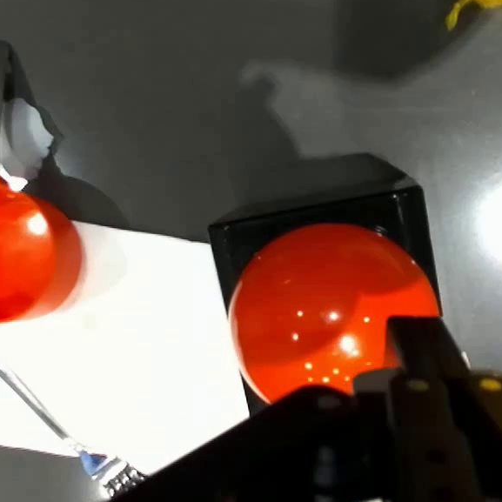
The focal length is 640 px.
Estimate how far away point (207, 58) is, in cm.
33.4
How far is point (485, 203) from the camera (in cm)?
33.6
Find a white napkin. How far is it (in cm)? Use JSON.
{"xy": [130, 346], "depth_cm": 37.7}
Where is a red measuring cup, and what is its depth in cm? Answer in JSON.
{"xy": [1, 255], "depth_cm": 36.7}
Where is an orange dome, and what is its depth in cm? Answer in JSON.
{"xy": [317, 297], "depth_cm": 25.2}
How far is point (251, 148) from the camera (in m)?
0.343
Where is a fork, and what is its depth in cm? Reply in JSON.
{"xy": [10, 376], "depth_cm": 39.1}
